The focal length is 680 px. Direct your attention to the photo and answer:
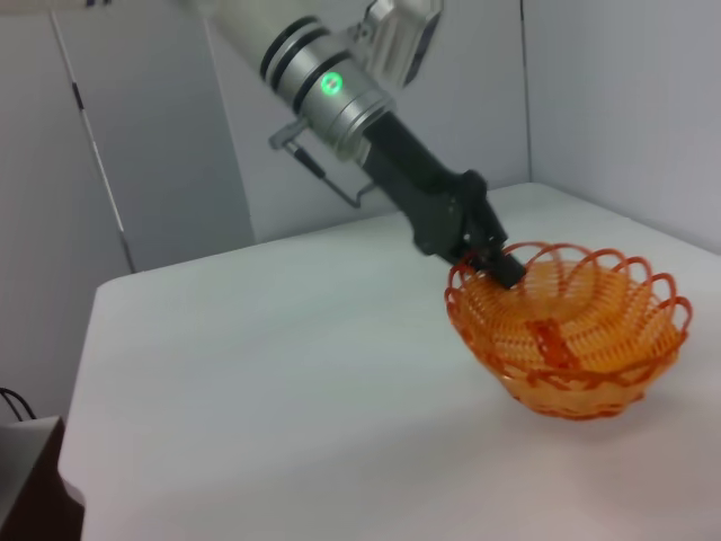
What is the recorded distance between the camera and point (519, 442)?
0.432 metres

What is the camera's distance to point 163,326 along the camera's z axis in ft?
2.268

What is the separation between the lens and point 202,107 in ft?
3.780

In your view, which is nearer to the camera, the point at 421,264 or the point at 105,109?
the point at 421,264

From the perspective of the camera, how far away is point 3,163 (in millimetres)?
1123

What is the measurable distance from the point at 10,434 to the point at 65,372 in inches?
12.90

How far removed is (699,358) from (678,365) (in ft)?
0.055

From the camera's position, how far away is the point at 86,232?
3.908 ft

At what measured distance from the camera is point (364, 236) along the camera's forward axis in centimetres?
85.7

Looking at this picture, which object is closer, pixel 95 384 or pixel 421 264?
pixel 95 384

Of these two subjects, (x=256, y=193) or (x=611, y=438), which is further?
(x=256, y=193)

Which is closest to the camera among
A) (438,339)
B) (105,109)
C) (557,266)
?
(557,266)

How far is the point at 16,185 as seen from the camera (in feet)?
3.736

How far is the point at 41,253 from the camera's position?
1.185 metres

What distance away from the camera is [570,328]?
1.552ft

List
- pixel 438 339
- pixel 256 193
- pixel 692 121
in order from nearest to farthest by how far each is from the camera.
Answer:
pixel 438 339
pixel 692 121
pixel 256 193

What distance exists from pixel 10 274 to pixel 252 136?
0.587 metres

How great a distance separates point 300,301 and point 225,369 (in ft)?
0.441

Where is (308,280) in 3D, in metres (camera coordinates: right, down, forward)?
(-0.066, 0.009, 0.747)

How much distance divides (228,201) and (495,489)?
915 mm

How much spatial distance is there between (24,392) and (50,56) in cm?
59.7

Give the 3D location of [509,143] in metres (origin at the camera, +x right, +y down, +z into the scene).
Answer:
(0.198, -0.179, 0.956)

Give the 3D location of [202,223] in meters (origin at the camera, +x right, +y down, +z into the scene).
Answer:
(-0.296, -0.086, 1.220)
